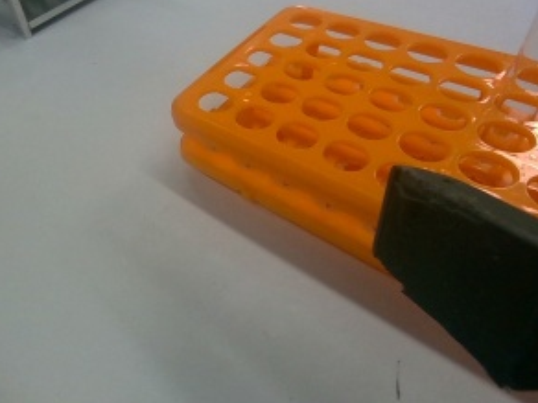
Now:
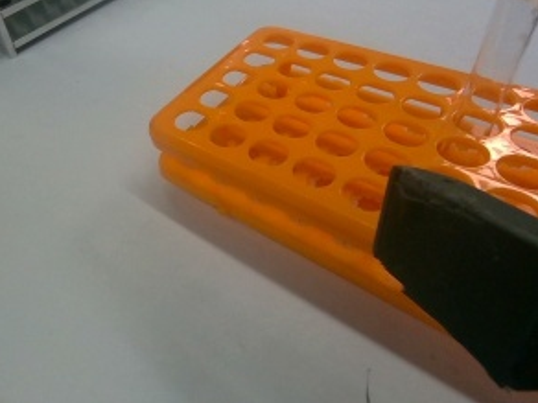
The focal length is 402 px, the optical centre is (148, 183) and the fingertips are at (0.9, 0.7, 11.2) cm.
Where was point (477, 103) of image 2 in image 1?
[521, 86]
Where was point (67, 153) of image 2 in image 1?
[84, 136]
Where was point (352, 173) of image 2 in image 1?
[387, 157]
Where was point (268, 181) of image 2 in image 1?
[296, 164]
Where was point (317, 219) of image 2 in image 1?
[349, 205]
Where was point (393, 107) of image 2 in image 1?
[429, 89]
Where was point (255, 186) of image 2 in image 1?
[282, 170]
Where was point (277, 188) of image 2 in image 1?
[306, 172]
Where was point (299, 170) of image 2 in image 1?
[330, 153]
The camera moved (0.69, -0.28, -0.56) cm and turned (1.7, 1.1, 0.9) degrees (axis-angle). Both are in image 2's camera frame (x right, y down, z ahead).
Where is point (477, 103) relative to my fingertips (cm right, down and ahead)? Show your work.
In image 1: (521, 86)
Lens distortion: small
Without the rotation = (521, 86) rotated by (-1.7, -1.1, -0.9) degrees = (503, 94)
Shift in x = 503 − 477 = 26 px
Pixels from centre = 503 − 148 = 355 px
Depth = (focal length × move right − pixels from centre × move ahead) ÷ shift = (402 × 0.69 − 355 × (-0.56)) ÷ 26 = (277.38 − (-198.8)) ÷ 26 = 476.18 ÷ 26 = 18.3 cm
Right of the camera = (x − centre x) × depth ÷ focal length = (477 − 148) × 18.3 ÷ 402 = 15.0 cm
Down from the camera = (y − centre y) × depth ÷ focal length = (103 − 183) × 18.3 ÷ 402 = -3.6 cm
Offset = (right, down, depth) − fingertips = (15.0, -3.6, 18.3) − (0.9, 0.7, 11.2) = (14.1, -4.3, 7.1) cm
Between the fingers? no
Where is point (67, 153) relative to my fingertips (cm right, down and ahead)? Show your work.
In image 1: (84, 136)
Lens distortion: small
Without the rotation = (84, 136) rotated by (-1.7, -1.1, -0.9) degrees = (76, 149)
Shift in x = 76 − 67 = 9 px, too small to triangulate
Estimated depth ≈ 27.7 cm
Right of the camera = (x − centre x) × depth ÷ focal length = (67 − 148) × 27.7 ÷ 402 = -5.6 cm
Down from the camera = (y − centre y) × depth ÷ focal length = (153 − 183) × 27.7 ÷ 402 = -2.1 cm
Offset = (right, down, depth) − fingertips = (-5.6, -2.1, 27.7) − (0.9, 0.7, 11.2) = (-6.5, -2.8, 16.5) cm
Between the fingers? no
